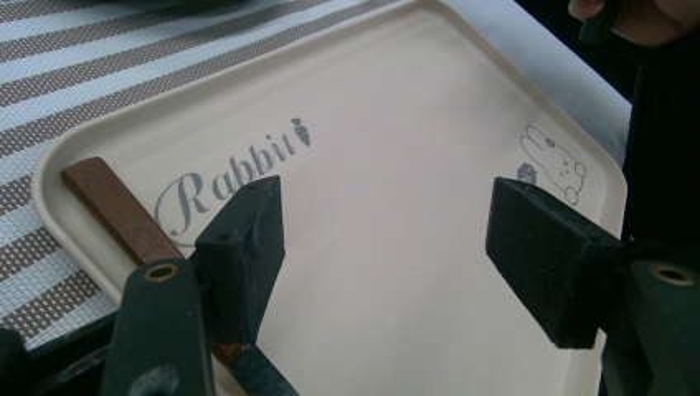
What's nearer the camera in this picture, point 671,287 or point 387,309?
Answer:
point 671,287
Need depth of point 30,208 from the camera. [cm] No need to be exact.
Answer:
14 cm
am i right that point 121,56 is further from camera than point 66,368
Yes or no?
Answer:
yes
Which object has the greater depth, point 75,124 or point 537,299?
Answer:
point 75,124
